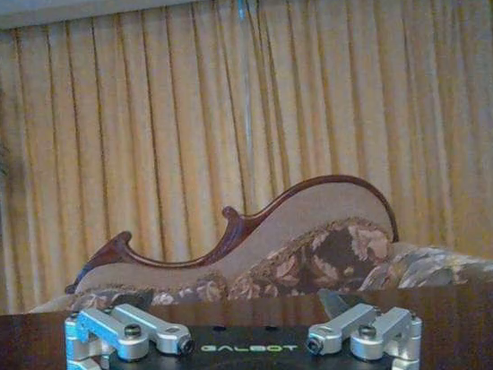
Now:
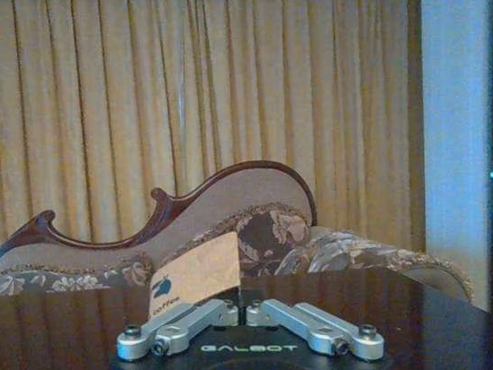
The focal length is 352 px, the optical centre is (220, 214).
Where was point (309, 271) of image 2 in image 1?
[402, 287]
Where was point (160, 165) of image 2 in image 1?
[229, 184]
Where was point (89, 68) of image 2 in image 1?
[160, 97]
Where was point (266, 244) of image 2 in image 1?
[346, 261]
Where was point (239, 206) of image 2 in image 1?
[314, 222]
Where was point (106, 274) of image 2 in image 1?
[181, 293]
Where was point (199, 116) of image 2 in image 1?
[266, 134]
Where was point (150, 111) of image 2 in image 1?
[217, 133]
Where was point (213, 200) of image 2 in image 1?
[286, 217]
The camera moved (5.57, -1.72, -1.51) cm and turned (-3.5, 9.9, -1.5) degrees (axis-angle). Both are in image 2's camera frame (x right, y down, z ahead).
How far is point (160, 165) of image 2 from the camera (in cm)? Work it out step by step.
Same point in image 1: (229, 184)
Lens distortion: small
Without the rotation = (229, 184) rotated by (3.5, -9.9, 1.5) degrees = (169, 161)
Disparity in x = 169 - 160 = 9 px, too small to triangulate
Estimated depth ≈ 222.8 cm
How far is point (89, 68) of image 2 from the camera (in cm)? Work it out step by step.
Same point in image 1: (160, 97)
Lens distortion: small
Without the rotation = (160, 97) rotated by (3.5, -9.9, 1.5) degrees = (96, 64)
Disparity in x = 96 - 89 = 7 px, too small to triangulate
Estimated depth ≈ 216.3 cm
